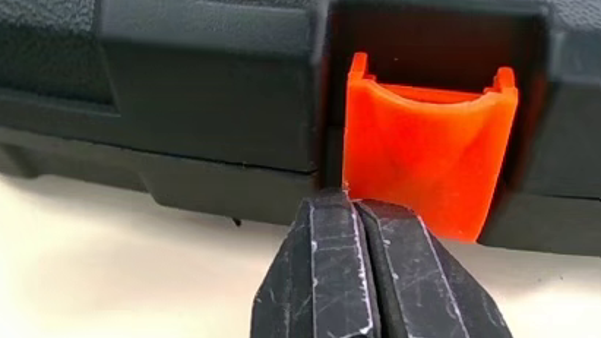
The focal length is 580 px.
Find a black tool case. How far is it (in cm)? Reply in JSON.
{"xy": [145, 18], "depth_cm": 9.1}
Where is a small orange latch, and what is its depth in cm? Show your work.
Pixel: (424, 147)
Edge pixels: (345, 139), (504, 156)
Apparent span = √((504 - 345)² + (156 - 139)²) = 160 px
Real span ≈ 2.7 cm
Distance from the camera = focal length · real span / apparent span = 580 · 2.7 / 160 = 9.8 cm
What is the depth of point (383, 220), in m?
0.09
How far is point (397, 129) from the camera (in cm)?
9.3
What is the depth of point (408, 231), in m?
0.08
